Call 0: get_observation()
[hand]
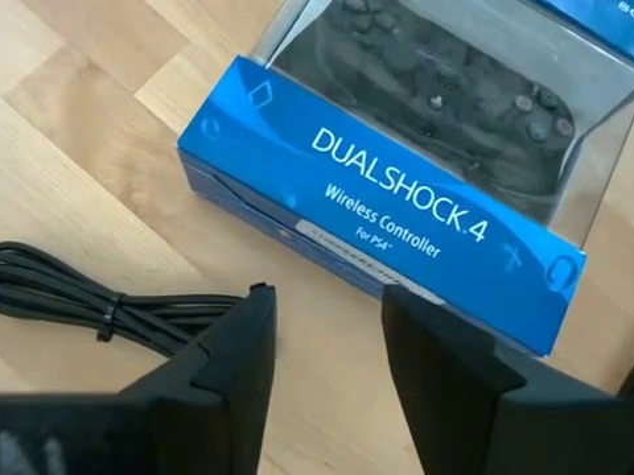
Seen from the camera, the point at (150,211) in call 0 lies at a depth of 0.22 meters.
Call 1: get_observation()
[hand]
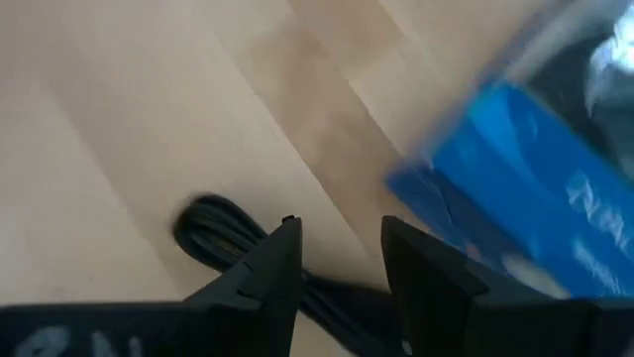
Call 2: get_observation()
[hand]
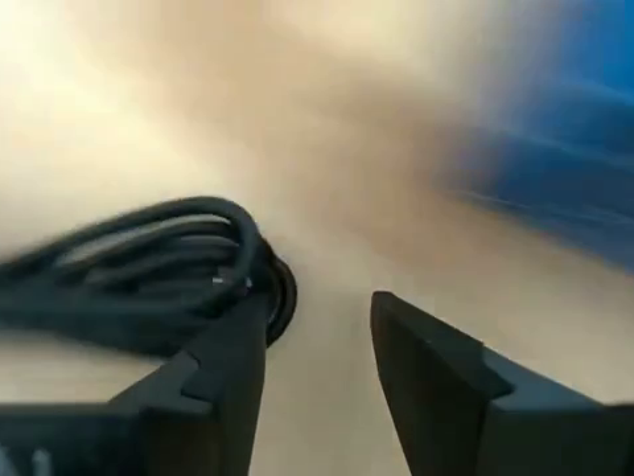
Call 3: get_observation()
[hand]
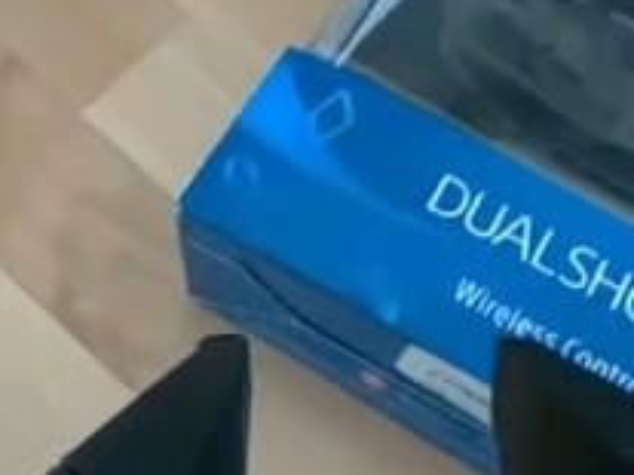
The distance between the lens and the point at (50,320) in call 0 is 0.19 meters.
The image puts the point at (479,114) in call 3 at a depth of 0.25 meters.
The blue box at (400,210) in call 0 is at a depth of 0.17 meters.
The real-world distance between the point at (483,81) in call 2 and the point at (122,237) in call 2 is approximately 0.11 meters.
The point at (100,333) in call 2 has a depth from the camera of 0.11 meters.
